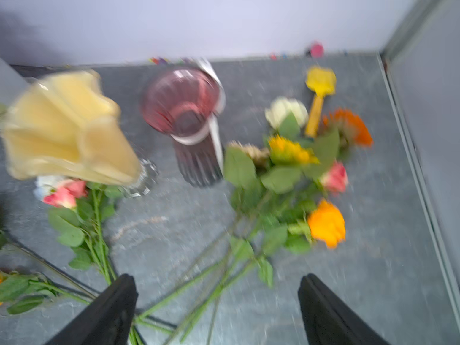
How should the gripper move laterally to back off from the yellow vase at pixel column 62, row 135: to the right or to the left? right
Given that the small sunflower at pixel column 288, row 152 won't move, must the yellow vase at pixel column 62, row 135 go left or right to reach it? right
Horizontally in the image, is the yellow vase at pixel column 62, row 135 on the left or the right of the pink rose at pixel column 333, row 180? left
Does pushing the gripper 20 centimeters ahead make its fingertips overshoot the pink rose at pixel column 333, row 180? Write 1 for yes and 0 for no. 0
